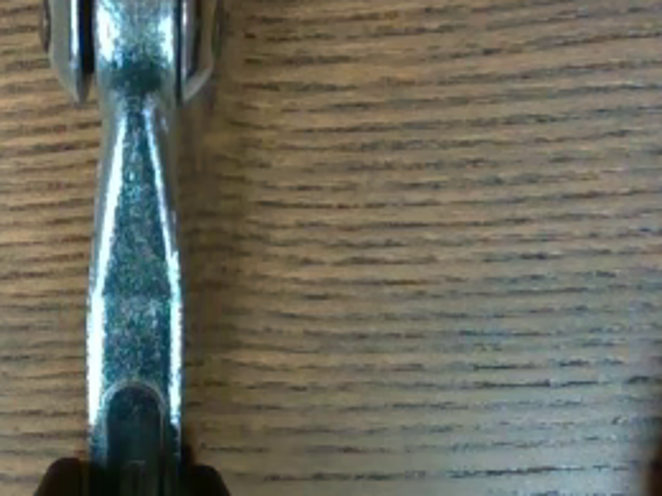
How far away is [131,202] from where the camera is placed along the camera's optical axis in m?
0.075

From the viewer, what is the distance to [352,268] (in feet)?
0.311

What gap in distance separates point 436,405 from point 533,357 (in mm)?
12

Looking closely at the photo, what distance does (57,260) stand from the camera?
8.9cm

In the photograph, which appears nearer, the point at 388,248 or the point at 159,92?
the point at 159,92

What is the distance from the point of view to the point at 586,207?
0.319ft

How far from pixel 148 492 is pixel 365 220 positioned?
3.7 centimetres

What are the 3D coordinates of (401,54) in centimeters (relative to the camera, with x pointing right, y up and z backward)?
(0.7, 2.0, -8.9)

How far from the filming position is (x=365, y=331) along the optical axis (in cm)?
9.7

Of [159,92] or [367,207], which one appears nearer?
[159,92]

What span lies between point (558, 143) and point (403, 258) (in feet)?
0.066

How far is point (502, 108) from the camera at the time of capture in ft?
0.304

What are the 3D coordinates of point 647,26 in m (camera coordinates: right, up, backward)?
(0.032, 0.023, -0.093)

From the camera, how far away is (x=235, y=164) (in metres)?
0.089

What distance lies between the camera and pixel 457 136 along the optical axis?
93 millimetres

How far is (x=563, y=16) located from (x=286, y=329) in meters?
0.044

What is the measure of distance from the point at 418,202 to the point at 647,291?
27 mm

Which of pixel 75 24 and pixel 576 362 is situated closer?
pixel 75 24

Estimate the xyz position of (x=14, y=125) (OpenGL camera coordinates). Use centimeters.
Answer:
(-3.4, 1.3, -8.4)

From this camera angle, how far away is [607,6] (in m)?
0.092

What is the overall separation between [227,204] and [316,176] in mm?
10
